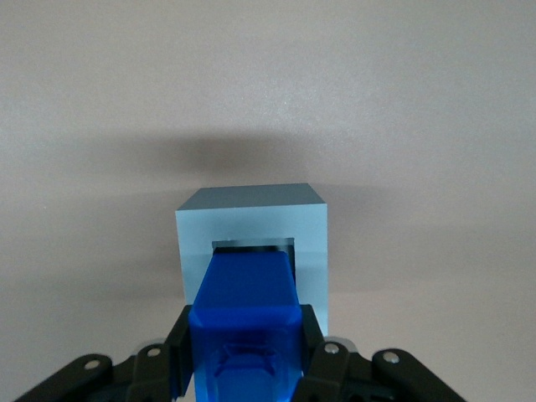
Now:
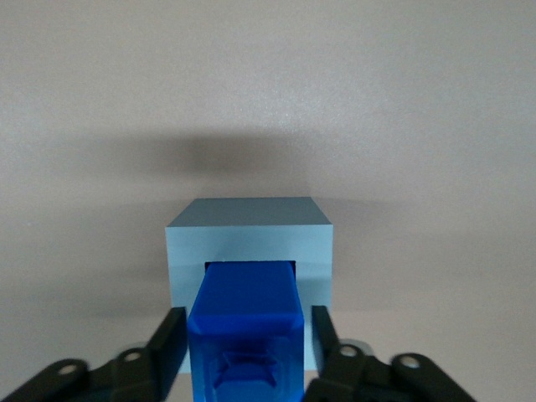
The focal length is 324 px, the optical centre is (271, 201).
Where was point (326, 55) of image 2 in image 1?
[321, 47]
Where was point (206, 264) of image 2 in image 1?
[213, 245]
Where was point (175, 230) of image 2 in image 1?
[184, 213]
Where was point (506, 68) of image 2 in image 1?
[491, 57]
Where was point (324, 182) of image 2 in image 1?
[320, 167]
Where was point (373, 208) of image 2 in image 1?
[366, 191]
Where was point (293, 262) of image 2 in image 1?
[292, 239]
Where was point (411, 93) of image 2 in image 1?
[402, 82]
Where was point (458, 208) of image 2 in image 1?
[445, 190]
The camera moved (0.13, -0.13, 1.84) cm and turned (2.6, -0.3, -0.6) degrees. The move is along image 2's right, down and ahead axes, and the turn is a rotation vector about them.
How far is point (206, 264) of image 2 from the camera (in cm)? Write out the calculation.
In image 1: (213, 245)
Lens distortion: small
Without the rotation = (213, 245) rotated by (-2.6, 0.3, 0.6) degrees = (214, 259)
Disparity in x = 214 - 206 = 8 px, too small to triangulate
Depth by eye ≈ 17.6 cm
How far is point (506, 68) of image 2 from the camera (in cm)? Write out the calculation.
In image 1: (491, 57)
Lens distortion: small
Without the rotation = (491, 57) rotated by (-2.6, 0.3, 0.6) degrees = (491, 76)
Disparity in x = 491 - 506 = -15 px
Pixels from centre = 491 - 271 = 220 px
Depth = (focal length · move right - pixels from centre · move ahead) / disparity = (324 · 0.13 - 220 · 1.84) / (-15) = (42.12 - 404.8) / (-15) = -362.68 / (-15) = 24.2 cm
